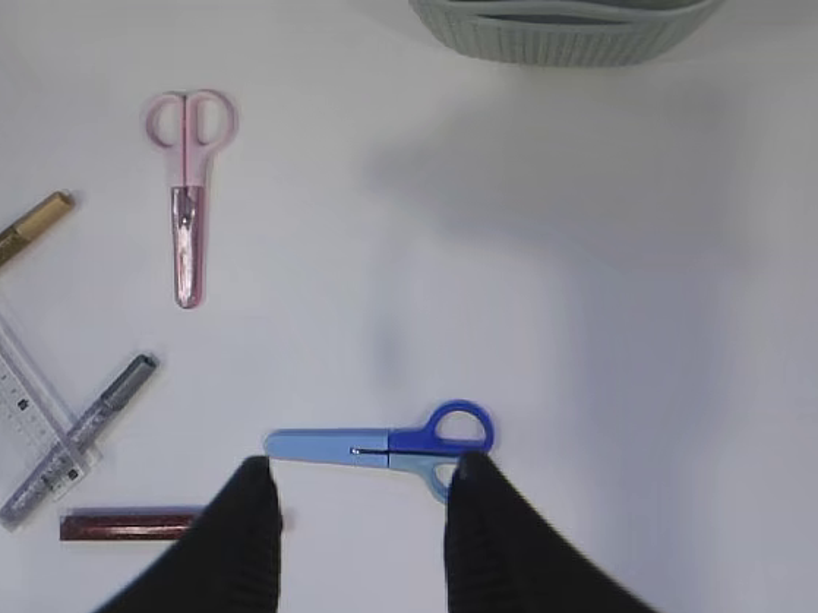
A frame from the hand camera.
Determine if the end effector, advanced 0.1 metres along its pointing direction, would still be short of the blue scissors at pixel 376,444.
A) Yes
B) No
A)
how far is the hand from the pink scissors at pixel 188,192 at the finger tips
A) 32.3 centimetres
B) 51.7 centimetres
A)
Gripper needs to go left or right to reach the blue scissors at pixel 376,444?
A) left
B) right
B)
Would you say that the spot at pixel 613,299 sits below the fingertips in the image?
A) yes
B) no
B)
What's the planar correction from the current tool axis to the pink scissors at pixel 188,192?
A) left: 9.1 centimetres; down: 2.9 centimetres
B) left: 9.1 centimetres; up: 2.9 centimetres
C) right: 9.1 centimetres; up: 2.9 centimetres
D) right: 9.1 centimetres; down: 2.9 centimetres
A)
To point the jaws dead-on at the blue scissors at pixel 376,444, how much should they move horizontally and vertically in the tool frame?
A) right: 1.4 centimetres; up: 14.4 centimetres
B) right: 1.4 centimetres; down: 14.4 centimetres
B)
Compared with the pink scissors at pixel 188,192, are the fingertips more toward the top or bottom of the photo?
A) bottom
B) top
A)
